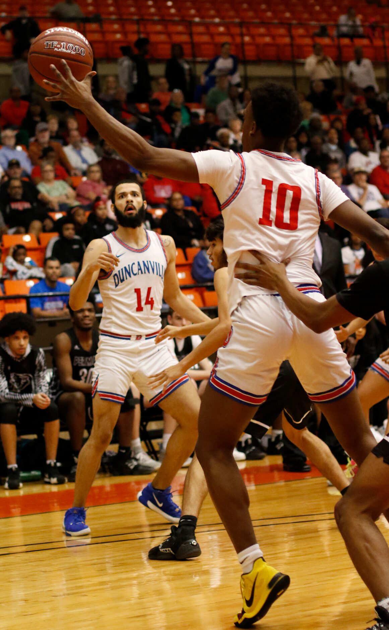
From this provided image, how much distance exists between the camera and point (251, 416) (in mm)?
3285

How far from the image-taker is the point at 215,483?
10.6ft

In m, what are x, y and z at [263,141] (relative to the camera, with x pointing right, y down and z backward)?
(0.30, -0.76, -3.33)

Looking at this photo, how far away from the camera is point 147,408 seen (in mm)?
8375

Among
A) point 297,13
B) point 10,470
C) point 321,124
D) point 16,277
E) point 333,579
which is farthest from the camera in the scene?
point 297,13

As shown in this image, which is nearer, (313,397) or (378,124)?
(313,397)

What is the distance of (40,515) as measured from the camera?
5926 millimetres

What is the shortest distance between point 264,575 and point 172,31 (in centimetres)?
1665

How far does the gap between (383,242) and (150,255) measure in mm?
2561

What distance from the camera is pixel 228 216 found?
3.28 meters

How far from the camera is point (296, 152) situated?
47.9 ft

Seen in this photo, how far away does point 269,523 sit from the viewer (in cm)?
523

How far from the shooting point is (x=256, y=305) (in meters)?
3.21

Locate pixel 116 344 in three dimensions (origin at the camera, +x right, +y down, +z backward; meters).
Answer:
(-0.55, 0.21, -5.35)

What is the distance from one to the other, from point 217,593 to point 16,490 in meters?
3.93

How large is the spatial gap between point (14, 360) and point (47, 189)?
514cm

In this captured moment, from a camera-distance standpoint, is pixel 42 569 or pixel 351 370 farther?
pixel 42 569

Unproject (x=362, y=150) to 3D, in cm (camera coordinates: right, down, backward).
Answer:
(345, -337, -1566)

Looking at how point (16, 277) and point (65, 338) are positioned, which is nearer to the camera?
point (65, 338)

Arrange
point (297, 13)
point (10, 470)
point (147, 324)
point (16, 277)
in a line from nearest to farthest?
point (147, 324) < point (10, 470) < point (16, 277) < point (297, 13)

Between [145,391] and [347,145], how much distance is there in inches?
466

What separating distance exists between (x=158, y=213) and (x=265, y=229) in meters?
9.50

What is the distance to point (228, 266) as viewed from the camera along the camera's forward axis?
3.33m
